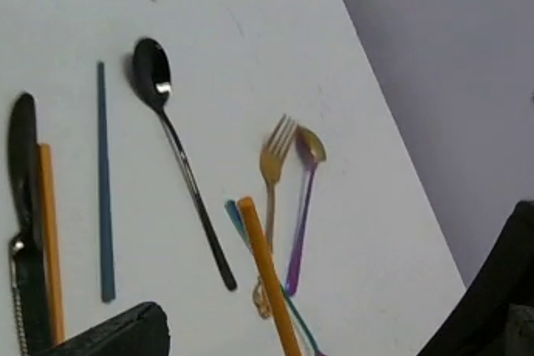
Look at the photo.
1. In this image, is the thin dark blue chopstick at (107, 265) less than 20 centimeters from the tips of the fingers? Answer yes or no.
no
2. Estimate how much forward motion is left before the fingertips draw level with the wooden orange-toned chopstick at (54, 297). Report lengths in centimeters. Round it. Number only.
12
3. can u tell if the wooden orange-toned chopstick at (54, 297) is left or right of gripper
left
